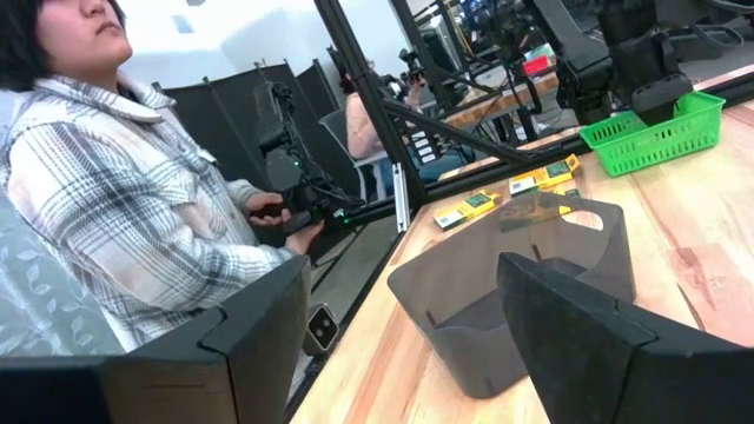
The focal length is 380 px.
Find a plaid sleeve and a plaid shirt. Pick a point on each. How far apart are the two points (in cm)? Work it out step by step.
Plaid sleeve: pixel (87, 200), depth ≈ 53.4 cm
Plaid shirt: pixel (121, 194), depth ≈ 55.1 cm
Difference across the image ≈ 3.8 cm
Depth difference = 55.1 - 53.4 = 1.7 cm
Total distance = √(difference across the image² + depth difference²) = √(3.8² + 1.7²) = 4.2 cm
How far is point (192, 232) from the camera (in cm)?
60.7
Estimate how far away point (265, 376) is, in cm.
6.9
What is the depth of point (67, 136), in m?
0.568
